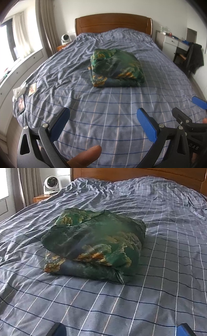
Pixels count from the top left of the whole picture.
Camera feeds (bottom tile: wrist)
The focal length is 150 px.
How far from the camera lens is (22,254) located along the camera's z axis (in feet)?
1.758

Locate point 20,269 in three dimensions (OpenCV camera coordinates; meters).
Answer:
(-0.291, 0.045, 0.471)

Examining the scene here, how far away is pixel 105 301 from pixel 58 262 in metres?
0.182

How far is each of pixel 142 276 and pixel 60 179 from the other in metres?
2.239

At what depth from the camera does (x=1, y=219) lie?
1.779m

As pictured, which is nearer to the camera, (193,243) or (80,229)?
(80,229)

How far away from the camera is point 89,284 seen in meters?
0.374

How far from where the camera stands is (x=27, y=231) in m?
0.697

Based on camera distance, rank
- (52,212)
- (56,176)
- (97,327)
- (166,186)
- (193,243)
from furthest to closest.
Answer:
(56,176)
(166,186)
(52,212)
(193,243)
(97,327)

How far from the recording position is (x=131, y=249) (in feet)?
1.295

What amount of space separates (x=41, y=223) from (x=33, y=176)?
5.895 ft

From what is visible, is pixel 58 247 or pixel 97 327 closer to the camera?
pixel 97 327

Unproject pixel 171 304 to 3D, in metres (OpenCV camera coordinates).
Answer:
(0.152, 0.116, 0.301)

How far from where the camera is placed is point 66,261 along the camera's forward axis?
410 mm

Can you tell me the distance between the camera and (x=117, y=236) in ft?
1.340

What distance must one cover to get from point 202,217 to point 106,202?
78.5cm

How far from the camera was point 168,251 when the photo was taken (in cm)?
51.4
